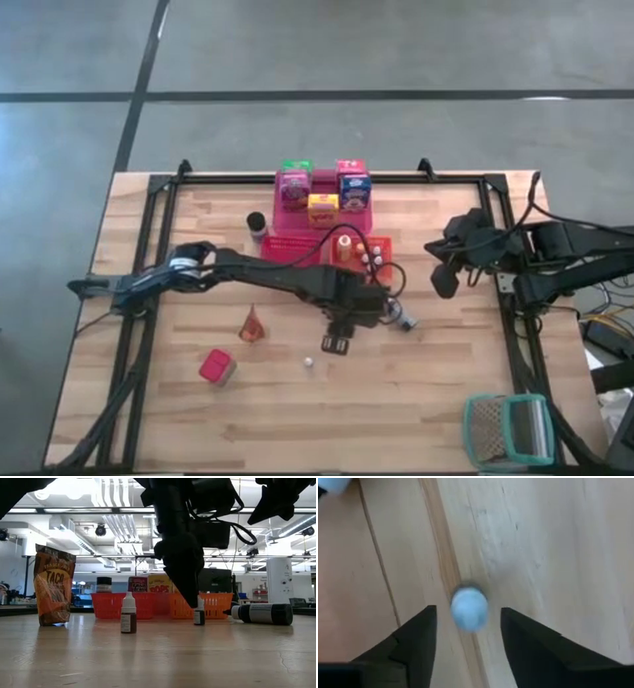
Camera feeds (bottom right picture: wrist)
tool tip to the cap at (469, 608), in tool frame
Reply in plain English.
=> For the jaws to reach the cap at (469, 608), they need to travel 2mm to the left, 12mm up and 14mm back.
